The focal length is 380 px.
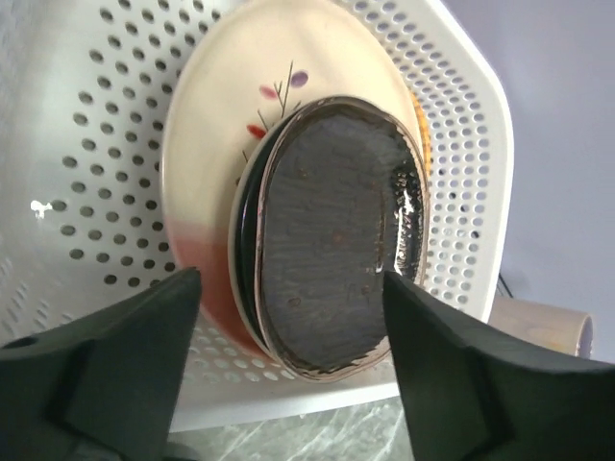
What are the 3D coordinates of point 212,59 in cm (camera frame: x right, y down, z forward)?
(-4.2, -7.8, 16.7)

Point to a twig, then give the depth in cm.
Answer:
(281,94), 19.8 cm

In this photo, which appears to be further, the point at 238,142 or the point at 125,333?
the point at 238,142

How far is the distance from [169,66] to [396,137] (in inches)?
5.29

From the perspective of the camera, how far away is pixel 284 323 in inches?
7.09

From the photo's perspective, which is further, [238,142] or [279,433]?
[279,433]

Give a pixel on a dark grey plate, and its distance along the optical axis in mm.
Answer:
(332, 239), 202 mm

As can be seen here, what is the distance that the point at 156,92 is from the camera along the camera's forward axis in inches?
7.97

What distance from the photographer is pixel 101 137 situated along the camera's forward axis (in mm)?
186

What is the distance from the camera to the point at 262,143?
0.551 feet

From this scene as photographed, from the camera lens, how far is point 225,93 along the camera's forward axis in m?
0.174

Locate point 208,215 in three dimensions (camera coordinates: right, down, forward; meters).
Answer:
(-0.045, -0.008, 0.173)

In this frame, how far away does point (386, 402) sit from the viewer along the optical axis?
380mm

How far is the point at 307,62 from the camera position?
0.208 m

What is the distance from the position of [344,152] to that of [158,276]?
0.124 metres

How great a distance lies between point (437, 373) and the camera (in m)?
0.087

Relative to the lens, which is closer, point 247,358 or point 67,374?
point 67,374

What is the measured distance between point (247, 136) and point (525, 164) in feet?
0.961

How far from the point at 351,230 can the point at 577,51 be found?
7.99 inches
